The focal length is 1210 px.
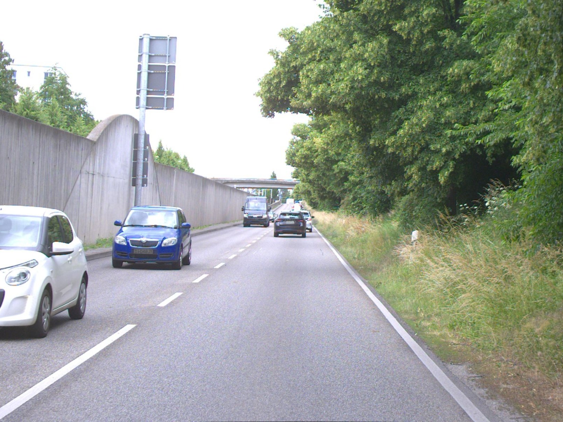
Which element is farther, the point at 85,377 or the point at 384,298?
the point at 384,298

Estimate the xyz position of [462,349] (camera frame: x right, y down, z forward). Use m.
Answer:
(2.07, 1.57, 13.77)

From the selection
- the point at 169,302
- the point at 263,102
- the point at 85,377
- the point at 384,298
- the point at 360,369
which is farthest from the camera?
the point at 263,102

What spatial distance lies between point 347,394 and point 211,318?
23.8 feet

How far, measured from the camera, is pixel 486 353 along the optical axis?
13143 millimetres

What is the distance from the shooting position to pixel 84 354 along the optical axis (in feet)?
40.7

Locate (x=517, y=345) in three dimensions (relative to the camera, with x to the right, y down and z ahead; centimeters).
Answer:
(249, 140, 1267)

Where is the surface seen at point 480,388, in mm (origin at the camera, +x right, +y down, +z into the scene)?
(1768, 1563, 10699)

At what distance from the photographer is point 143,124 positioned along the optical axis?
46182 mm

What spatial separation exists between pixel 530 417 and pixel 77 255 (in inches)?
282

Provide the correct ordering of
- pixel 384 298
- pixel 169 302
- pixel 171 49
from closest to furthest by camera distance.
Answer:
pixel 169 302 < pixel 384 298 < pixel 171 49

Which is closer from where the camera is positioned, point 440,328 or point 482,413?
point 482,413

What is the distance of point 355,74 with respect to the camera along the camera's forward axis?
28.7 m

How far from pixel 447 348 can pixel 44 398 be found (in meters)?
5.62

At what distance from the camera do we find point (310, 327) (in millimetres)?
15947

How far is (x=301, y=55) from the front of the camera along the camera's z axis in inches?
1206

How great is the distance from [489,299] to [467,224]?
46.4 feet

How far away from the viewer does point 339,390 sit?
33.4 feet

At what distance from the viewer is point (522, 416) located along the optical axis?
9043mm

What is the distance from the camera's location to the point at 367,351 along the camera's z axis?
13436 mm

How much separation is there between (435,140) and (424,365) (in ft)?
52.9

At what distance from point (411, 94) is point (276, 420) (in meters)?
21.0
